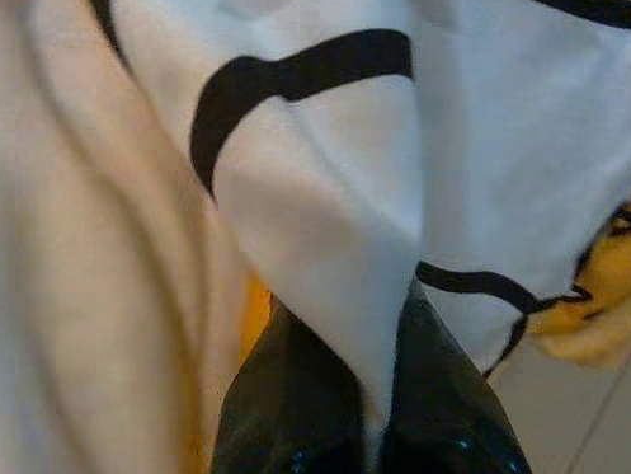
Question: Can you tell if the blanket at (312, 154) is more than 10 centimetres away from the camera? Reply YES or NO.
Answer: NO

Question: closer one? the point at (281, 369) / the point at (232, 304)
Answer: the point at (281, 369)

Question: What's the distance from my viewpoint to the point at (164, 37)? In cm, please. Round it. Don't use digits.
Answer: seven centimetres

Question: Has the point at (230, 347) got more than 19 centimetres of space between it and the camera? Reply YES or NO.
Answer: NO

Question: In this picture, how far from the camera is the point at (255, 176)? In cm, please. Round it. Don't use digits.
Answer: six centimetres

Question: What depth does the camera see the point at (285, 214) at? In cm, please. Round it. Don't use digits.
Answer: six centimetres

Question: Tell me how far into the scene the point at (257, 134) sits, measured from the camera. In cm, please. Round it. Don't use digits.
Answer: six centimetres

